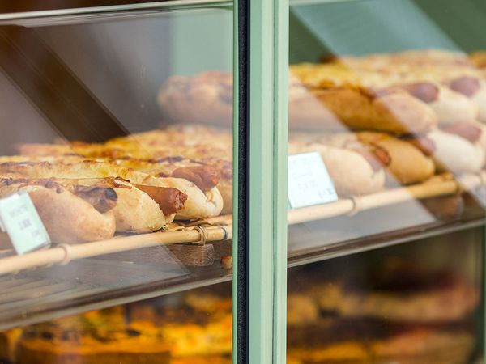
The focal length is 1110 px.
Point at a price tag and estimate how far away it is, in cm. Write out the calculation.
Pixel: (309, 181)
Endpoints: (300, 154), (316, 204)
Size in pixels = sqrt((316 - 300)^2 + (204 - 154)^2) = 52 px
Physical size ≈ 3.8 cm
Distance from the camera = focal length * physical size / size in pixels = 1110 * 3.8 / 52 = 81.1 cm
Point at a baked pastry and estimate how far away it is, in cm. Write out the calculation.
Pixel: (302, 101)
Endpoints: (159, 94), (433, 113)
Size in pixels = sqrt((433 - 159)^2 + (113 - 94)^2) = 275 px
Physical size ≈ 22.6 cm
Distance from the camera = focal length * physical size / size in pixels = 1110 * 22.6 / 275 = 91.2 cm
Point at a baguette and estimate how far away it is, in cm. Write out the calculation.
Pixel: (395, 153)
Endpoints: (322, 135), (433, 173)
Size in pixels = sqrt((433 - 322)^2 + (173 - 135)^2) = 117 px
Physical size ≈ 9.6 cm
Distance from the camera = focal length * physical size / size in pixels = 1110 * 9.6 / 117 = 91.1 cm
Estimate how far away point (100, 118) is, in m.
0.740
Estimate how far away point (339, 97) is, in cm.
91.9
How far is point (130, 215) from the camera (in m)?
0.706
